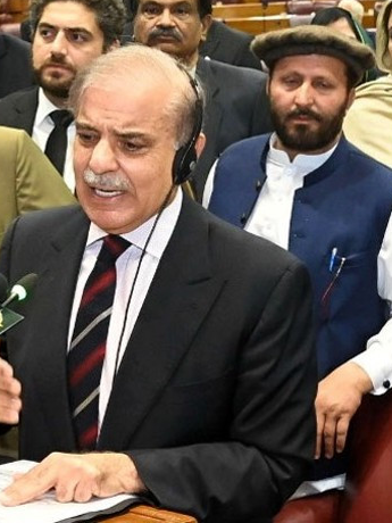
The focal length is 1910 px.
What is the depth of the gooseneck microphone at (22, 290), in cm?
215.2
